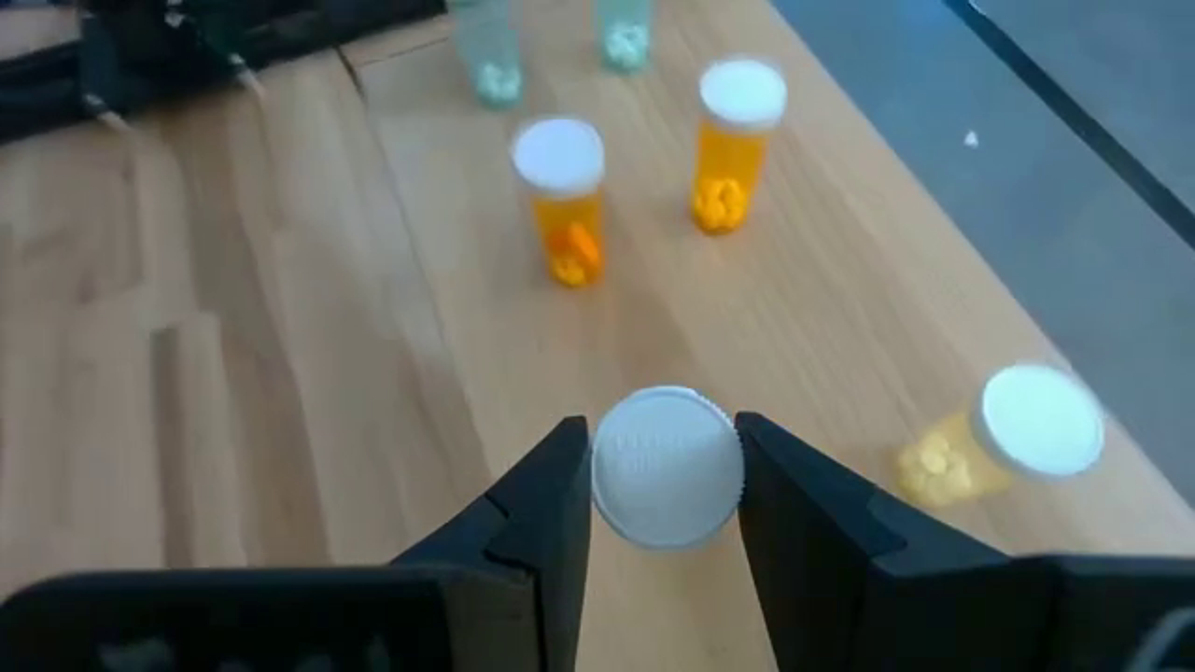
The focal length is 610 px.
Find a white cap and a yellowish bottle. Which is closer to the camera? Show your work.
White cap: pixel (665, 439), depth ≈ 9.8 cm
Yellowish bottle: pixel (1027, 435), depth ≈ 13.5 cm
Compare the depths: 9.8 < 13.5
Answer: white cap
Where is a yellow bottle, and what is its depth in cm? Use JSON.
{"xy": [557, 152], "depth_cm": 17.5}
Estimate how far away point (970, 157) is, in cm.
148.5
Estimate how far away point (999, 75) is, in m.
1.60
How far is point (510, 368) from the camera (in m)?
0.21
